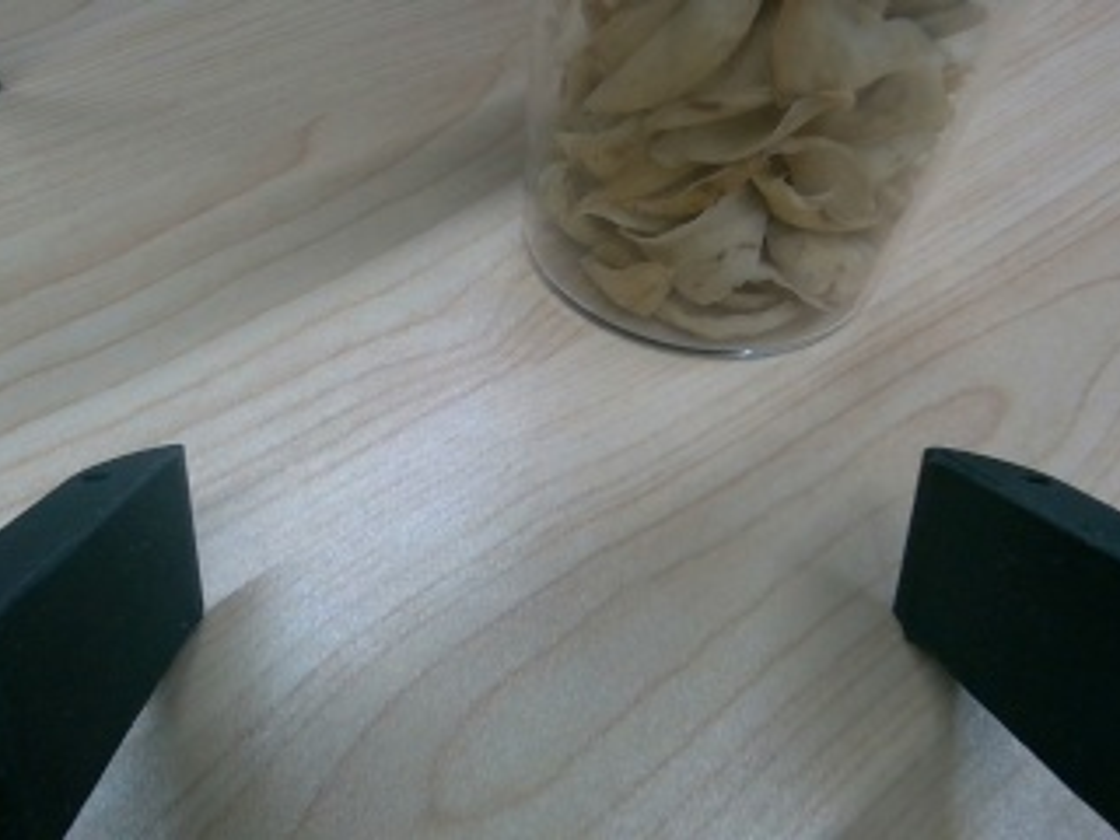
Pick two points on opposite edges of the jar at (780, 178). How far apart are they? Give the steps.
Actual size: about 6.5 cm
Edges: (530, 178), (915, 178)
Size in the image = 915 - 530 = 385 px
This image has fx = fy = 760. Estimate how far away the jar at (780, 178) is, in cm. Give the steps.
Depth = focal length * actual size / size in the image = 760 * 6.5 / 385 = 12.8 cm
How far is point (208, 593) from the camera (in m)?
0.115
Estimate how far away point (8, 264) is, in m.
0.164
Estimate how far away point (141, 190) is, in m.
0.179
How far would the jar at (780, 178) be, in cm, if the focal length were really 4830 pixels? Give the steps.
Depth = focal length * actual size / size in the image = 4830 * 6.5 / 385 = 81.5 cm
